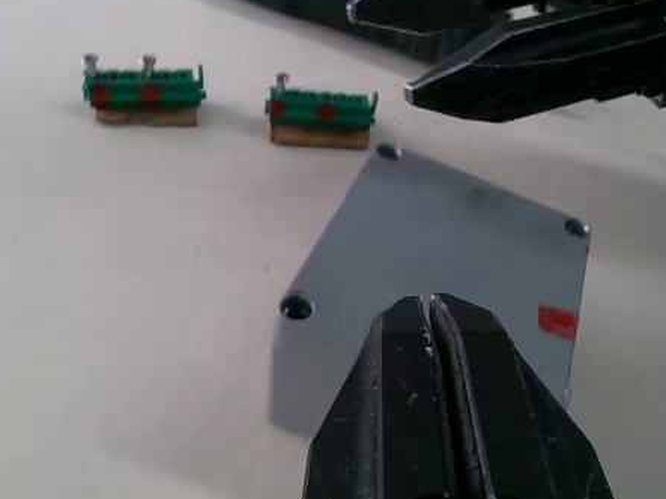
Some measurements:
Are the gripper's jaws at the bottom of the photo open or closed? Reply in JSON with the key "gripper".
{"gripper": "closed"}
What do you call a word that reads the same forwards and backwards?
A palindrome
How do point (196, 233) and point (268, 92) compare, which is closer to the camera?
Point (196, 233) is nearer.
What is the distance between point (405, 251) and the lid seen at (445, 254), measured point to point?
Roughly 0.5 inches.
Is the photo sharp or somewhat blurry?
Somewhat blurry
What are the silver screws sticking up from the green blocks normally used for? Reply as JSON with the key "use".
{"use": "fastening things together"}
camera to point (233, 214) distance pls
Maybe 9.3 inches.
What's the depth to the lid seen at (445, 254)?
Depth: 6.4 inches.
